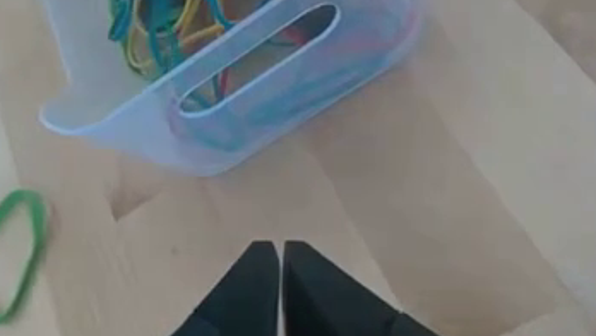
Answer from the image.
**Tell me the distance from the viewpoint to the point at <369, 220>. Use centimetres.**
Depth: 21.0 cm.

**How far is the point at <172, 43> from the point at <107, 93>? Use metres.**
Estimated: 0.048 m.

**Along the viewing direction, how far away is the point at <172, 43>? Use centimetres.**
24.8 cm, roughly.

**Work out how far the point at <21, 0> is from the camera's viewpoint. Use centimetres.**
About 32.1 cm.

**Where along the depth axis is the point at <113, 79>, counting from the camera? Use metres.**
Somewhere near 0.270 m.

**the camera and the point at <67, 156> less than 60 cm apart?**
Yes.

